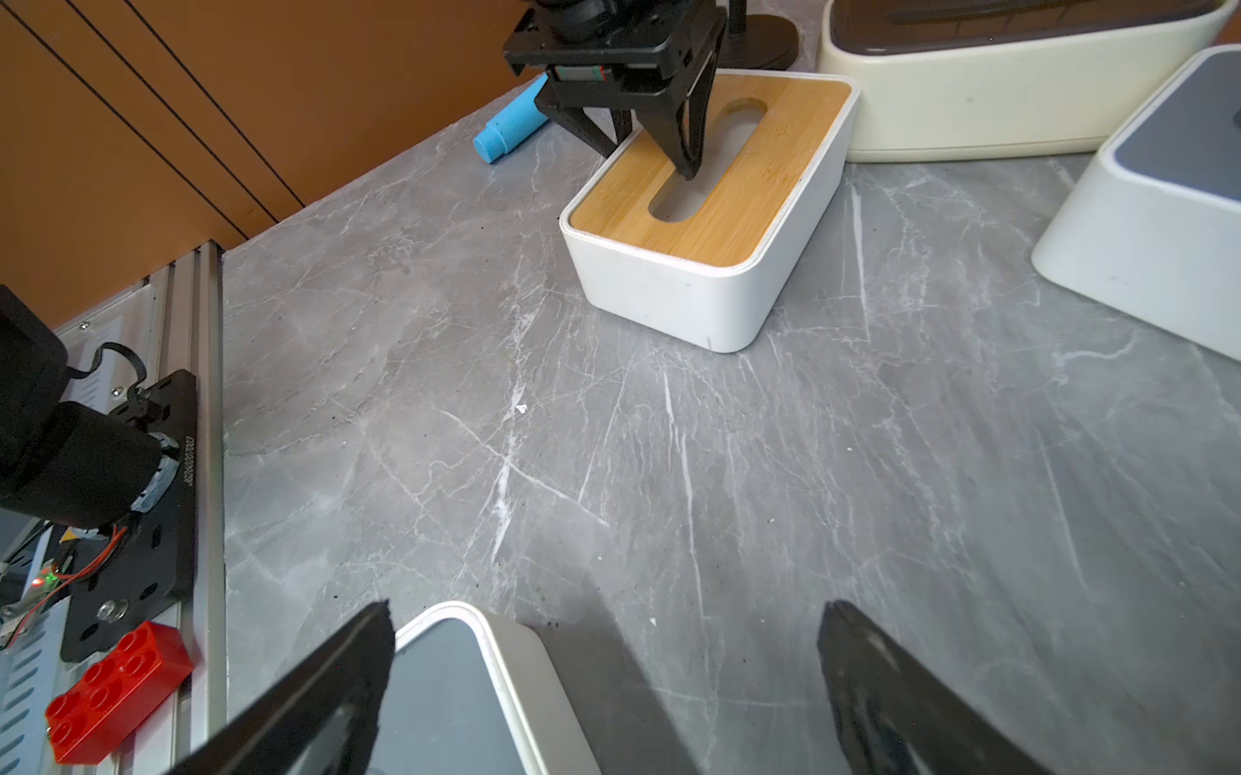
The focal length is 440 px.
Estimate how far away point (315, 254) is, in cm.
43.5
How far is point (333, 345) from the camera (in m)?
0.352
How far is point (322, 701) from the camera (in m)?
0.069
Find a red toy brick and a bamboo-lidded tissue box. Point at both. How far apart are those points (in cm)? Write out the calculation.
Red toy brick: pixel (97, 714), depth ~ 21.1 cm
Bamboo-lidded tissue box: pixel (682, 251), depth ~ 23.2 cm
Gap across the image ~ 36.0 cm
Depth gap = 23.2 - 21.1 = 2.1 cm
Total distance = sqrt(gap across the image**2 + depth gap**2) = sqrt(36.0**2 + 2.1**2) = 36.1 cm
